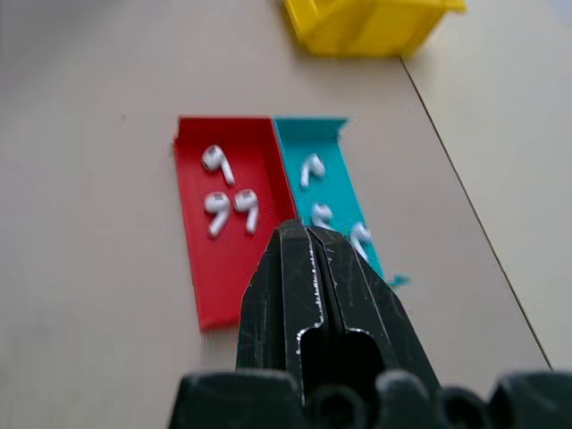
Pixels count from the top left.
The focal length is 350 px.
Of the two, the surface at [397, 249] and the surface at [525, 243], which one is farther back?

the surface at [525, 243]

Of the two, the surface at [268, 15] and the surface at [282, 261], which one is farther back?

the surface at [268, 15]

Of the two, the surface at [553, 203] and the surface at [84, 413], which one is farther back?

the surface at [553, 203]

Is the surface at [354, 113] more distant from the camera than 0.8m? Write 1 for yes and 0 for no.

0

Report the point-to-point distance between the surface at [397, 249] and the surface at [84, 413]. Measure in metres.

about 0.244m

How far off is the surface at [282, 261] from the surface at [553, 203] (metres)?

about 0.437m

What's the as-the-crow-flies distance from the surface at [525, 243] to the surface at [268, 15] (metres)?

about 0.354m

